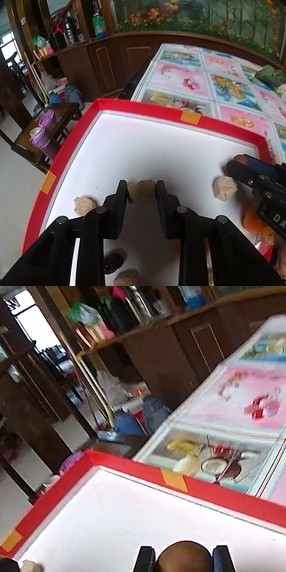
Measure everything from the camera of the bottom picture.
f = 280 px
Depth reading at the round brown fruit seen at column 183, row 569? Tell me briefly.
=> Around 10.0 centimeters.
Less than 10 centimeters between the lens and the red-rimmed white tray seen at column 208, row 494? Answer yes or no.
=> No.
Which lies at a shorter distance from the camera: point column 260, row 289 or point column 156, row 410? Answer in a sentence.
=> Point column 260, row 289 is closer to the camera.
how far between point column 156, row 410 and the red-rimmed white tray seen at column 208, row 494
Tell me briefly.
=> Approximately 148.4 centimeters.
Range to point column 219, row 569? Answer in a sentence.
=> The camera is 9.2 centimeters from point column 219, row 569.
